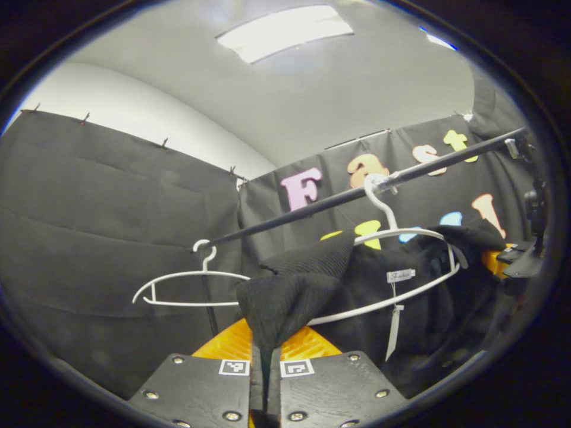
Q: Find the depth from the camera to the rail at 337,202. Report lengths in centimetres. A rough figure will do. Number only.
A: 30
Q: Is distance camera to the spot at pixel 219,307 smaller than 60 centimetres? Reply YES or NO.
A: NO
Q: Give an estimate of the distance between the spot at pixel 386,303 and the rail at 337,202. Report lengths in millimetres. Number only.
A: 191
